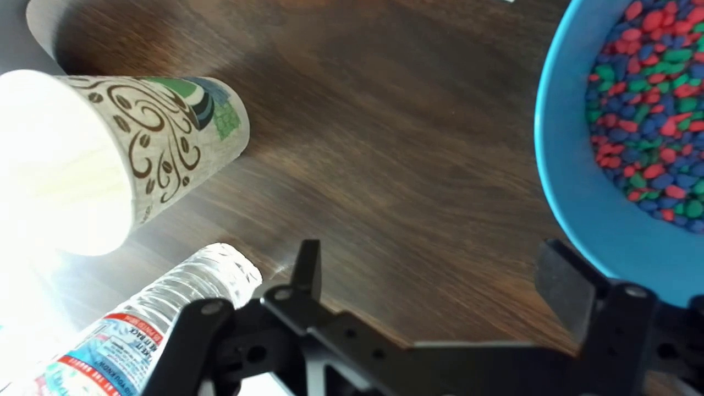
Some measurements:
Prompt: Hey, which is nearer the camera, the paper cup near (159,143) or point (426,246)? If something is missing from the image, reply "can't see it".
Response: The paper cup near (159,143).

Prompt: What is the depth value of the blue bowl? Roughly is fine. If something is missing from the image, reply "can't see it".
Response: 8 in.

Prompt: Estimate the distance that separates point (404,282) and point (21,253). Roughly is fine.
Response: 16 in.

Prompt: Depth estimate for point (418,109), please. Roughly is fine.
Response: 9 in.

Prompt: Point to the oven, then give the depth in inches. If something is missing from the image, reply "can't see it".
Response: can't see it

